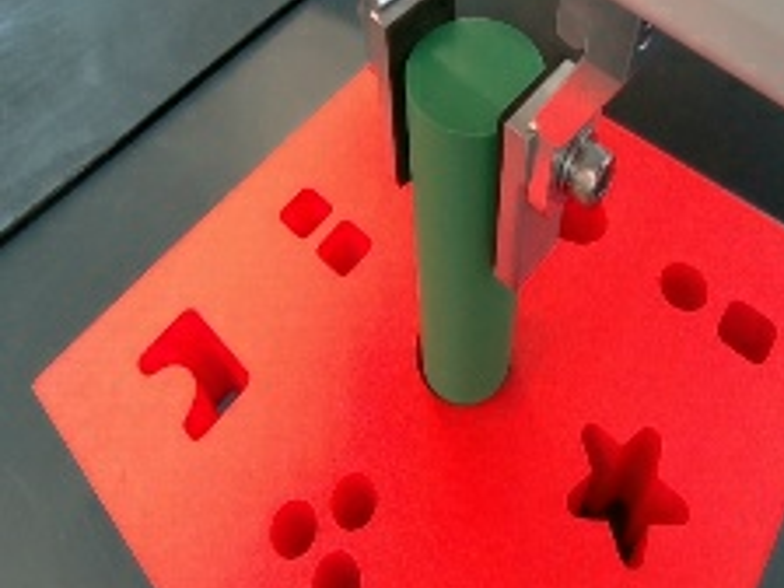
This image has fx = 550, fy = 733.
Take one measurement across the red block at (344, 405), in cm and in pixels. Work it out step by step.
Actual size ≈ 24.1 cm
Edge pixels: (106, 313), (762, 568)
Size in pixels = √((762 − 106)² + (568 − 313)²) = 704 px
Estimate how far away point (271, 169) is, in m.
0.246
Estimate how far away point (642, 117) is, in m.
0.310
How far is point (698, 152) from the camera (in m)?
0.296
